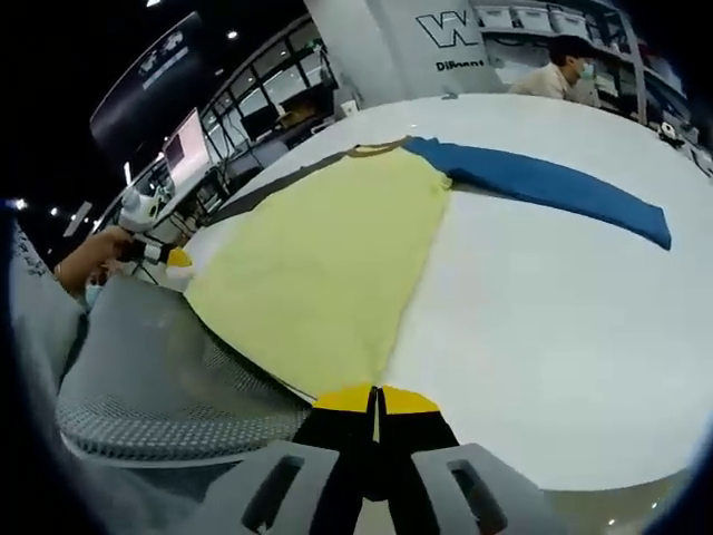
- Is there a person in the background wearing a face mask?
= Yes, a person near the top right is wearing a face mask.
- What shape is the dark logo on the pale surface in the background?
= Like a letter W
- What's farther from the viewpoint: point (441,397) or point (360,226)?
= point (360,226)
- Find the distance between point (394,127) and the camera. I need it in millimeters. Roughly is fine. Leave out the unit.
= 522
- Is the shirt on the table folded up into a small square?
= No, the shirt is spread out on the table.
